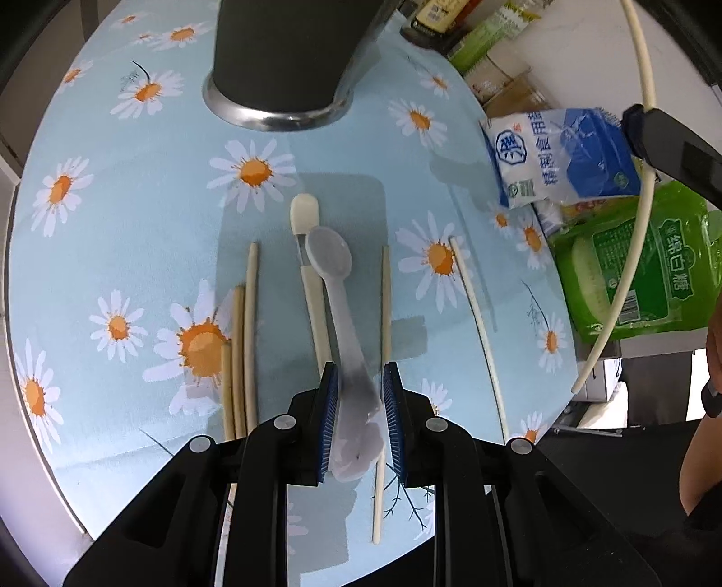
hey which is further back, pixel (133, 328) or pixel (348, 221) pixel (348, 221)
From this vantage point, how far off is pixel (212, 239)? about 5.1 in
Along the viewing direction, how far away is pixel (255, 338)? about 5.2 in
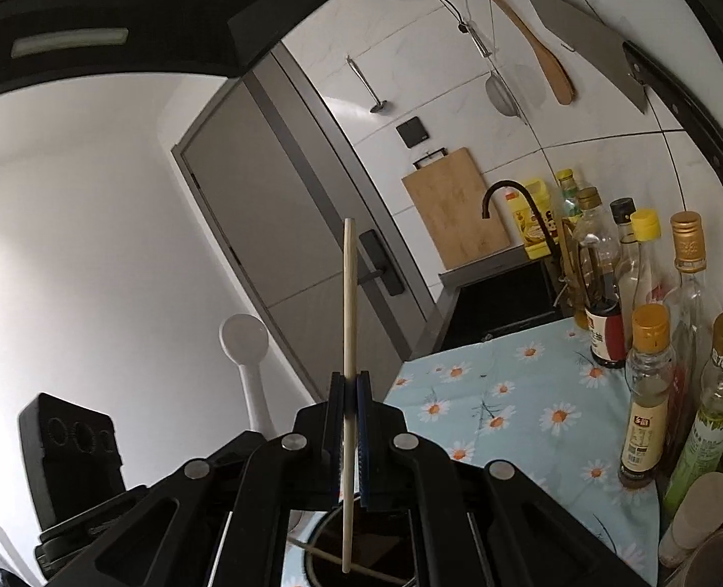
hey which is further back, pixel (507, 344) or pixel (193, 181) pixel (193, 181)
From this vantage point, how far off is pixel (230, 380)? about 56.5 in
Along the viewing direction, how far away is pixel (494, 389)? about 18.8 in
